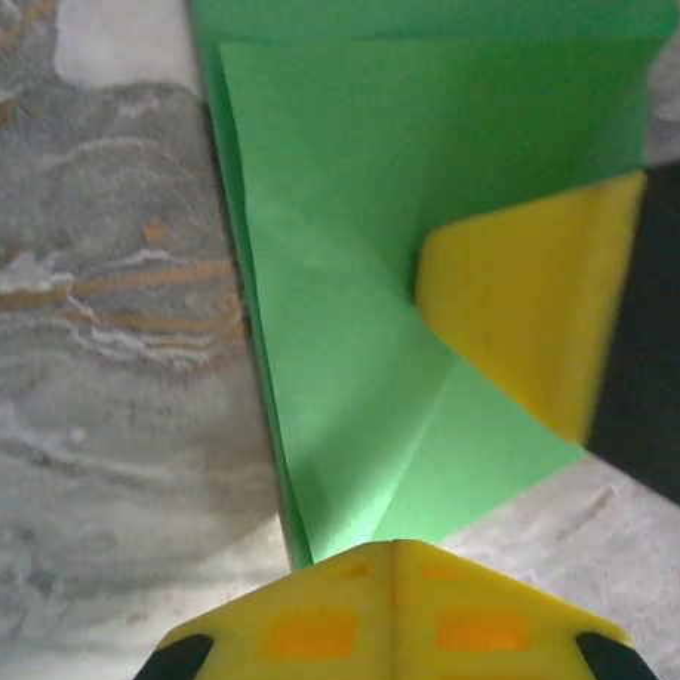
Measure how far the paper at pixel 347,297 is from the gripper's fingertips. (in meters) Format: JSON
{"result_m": 0.045}
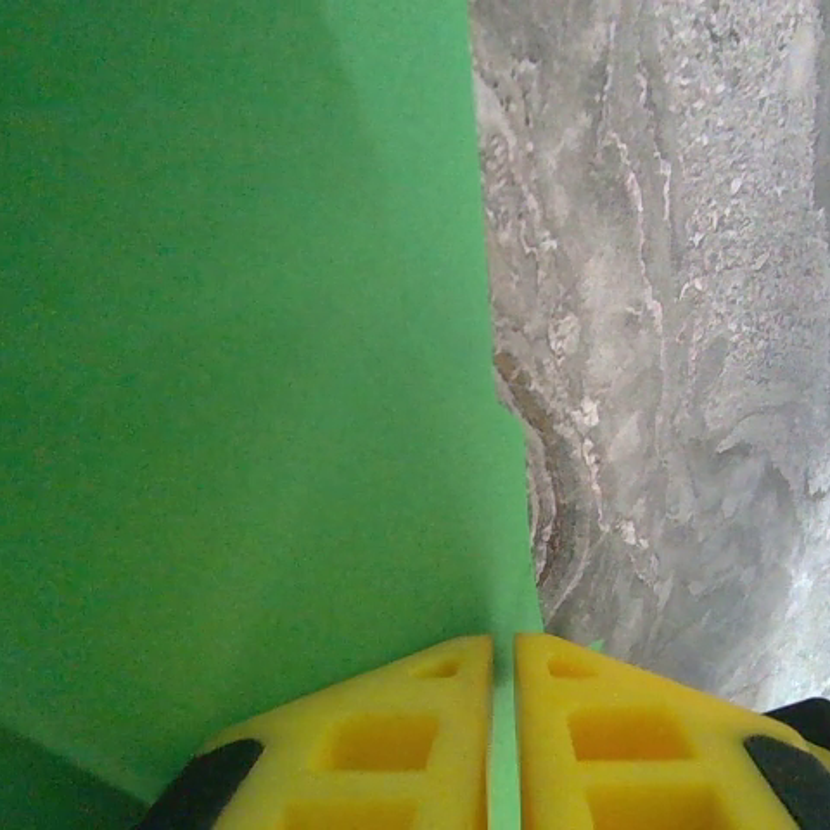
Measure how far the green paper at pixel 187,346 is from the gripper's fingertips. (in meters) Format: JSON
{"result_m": 0.063}
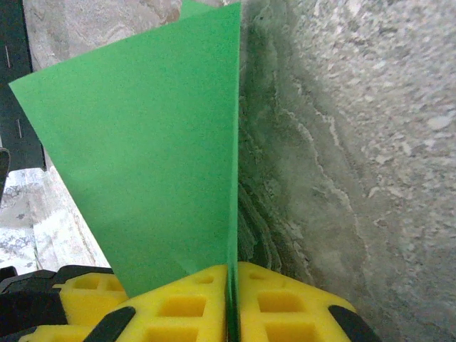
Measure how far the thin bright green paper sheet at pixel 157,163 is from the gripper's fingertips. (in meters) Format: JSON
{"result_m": 0.048}
